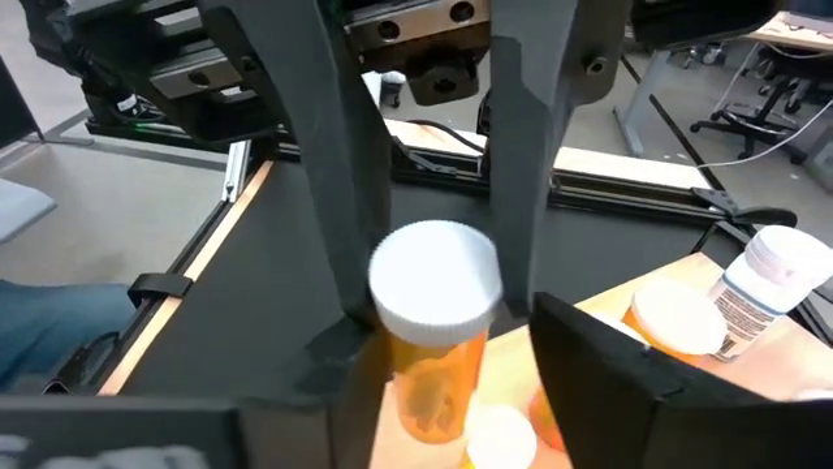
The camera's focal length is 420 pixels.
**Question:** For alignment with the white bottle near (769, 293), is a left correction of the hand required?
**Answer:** no

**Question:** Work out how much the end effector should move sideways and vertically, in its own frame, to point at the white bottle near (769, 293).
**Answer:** 194 millimeters to the right and 60 millimeters down

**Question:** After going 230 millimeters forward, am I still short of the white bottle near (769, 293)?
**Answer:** no

